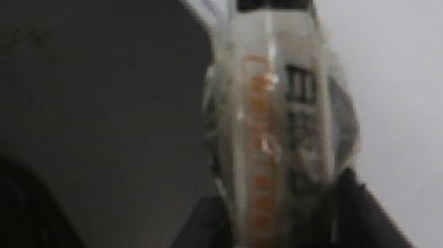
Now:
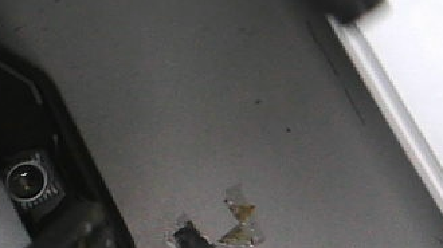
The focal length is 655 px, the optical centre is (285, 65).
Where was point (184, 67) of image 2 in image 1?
[164, 141]
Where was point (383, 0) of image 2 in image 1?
moved
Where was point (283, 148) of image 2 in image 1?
hidden
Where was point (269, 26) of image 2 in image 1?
hidden
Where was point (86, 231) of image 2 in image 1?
on the gripper
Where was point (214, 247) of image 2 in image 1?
out of view
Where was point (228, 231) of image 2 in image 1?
out of view
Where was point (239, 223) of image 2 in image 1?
out of view
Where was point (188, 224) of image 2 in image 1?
out of view
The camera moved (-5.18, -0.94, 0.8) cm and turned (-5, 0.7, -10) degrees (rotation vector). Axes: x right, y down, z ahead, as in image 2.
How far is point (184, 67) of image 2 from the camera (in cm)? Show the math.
In image 1: (164, 141)
Lens distortion: small
With the camera's turn undone = (164, 141) rotated by (5, -0.7, 10) degrees = (150, 61)
Disparity in x = 150 - 184 = -34 px
Pixels from centre = 150 - 285 = -135 px
Depth = (focal length * move right - pixels from centre * move ahead) / disparity = (655 * (-5.18) - (-135) * 0.8) / (-34) = (-3392.9 - (-108)) / (-34) = -3284.9 / (-34) = 96.6 cm
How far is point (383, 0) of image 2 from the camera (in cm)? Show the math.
In image 1: it moved, so can't triangulate
Depth: about 14.7 cm
